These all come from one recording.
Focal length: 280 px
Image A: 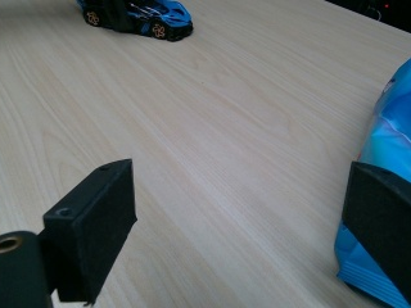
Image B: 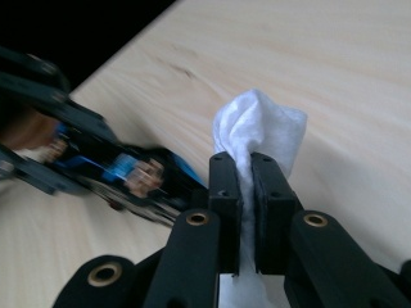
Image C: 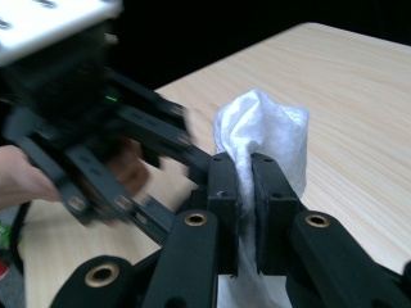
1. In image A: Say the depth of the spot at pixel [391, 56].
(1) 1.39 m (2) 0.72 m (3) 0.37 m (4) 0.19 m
3
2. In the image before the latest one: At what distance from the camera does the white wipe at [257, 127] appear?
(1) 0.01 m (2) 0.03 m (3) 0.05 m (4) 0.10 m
4
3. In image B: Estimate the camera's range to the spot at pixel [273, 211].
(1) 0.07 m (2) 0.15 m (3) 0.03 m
1
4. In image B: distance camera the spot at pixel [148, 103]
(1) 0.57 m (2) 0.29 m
2
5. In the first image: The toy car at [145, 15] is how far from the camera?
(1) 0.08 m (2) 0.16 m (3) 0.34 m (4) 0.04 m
3
